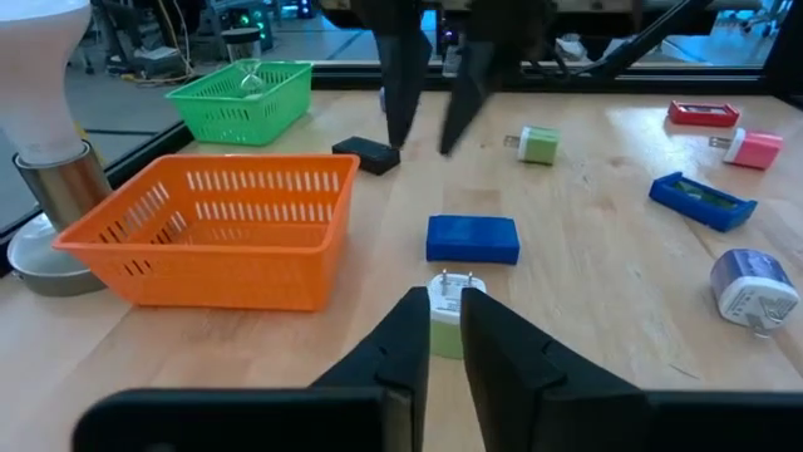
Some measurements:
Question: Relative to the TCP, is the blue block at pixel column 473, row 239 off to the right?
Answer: yes

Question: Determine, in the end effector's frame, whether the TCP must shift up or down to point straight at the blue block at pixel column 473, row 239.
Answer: down

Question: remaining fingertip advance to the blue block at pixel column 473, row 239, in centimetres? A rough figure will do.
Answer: 16 centimetres

